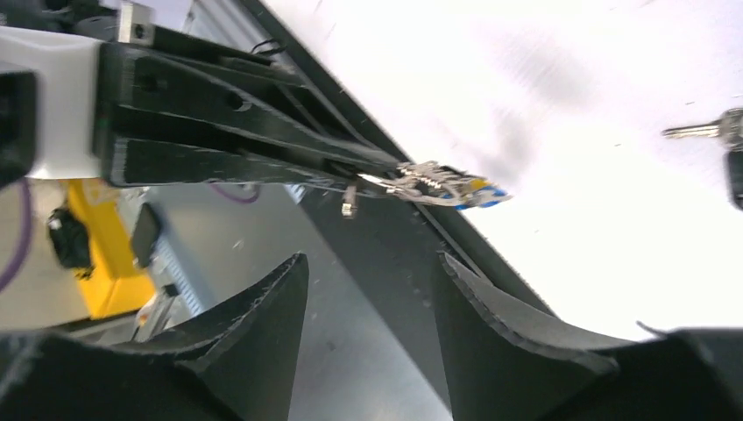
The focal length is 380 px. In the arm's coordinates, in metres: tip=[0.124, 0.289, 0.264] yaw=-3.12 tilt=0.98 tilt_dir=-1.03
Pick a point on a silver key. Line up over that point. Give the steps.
Silver key: at (723, 129)
Where the gripper would land: (529, 216)
Gap right in the image ≈ 0.130 m
Gap up in the image ≈ 0.068 m
Image right, in the arm's axes = (cos(yaw), sin(yaw)) = (cos(-3.12), sin(-3.12)) = (-1.000, -0.022)
Image up, in the arm's axes = (-sin(yaw), cos(yaw)) = (0.022, -1.000)
Move = gap right × image right + gap up × image up = 0.130 × (-1.000, -0.022) + 0.068 × (0.022, -1.000) = (-0.129, -0.071) m
Target = tip + move = (0.124, 0.289) + (-0.129, -0.071) = (-0.005, 0.218) m
Length of the move = √((-0.129)² + (-0.071)²) = 0.147 m
Already lined up (within 0.02 m)? 0.147 ≥ 0.02, so no
